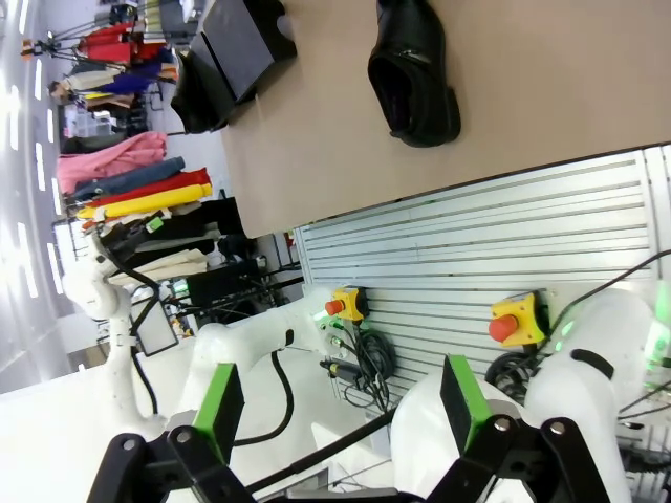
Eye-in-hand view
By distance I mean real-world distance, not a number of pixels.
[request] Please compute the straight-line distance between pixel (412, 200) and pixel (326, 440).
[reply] 85.4 cm
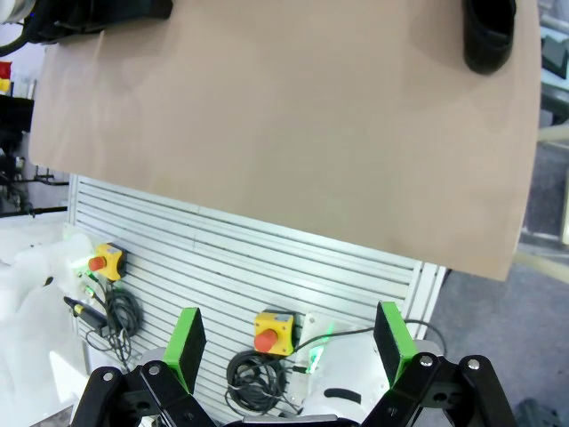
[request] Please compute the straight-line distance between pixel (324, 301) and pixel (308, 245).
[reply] 11.8 cm
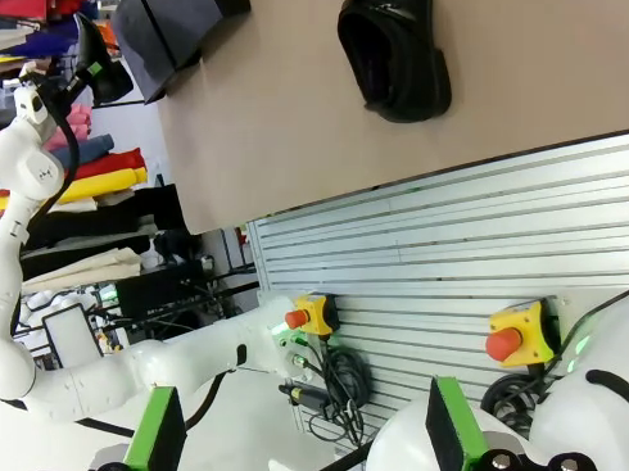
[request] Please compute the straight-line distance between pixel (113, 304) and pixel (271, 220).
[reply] 243.4 cm
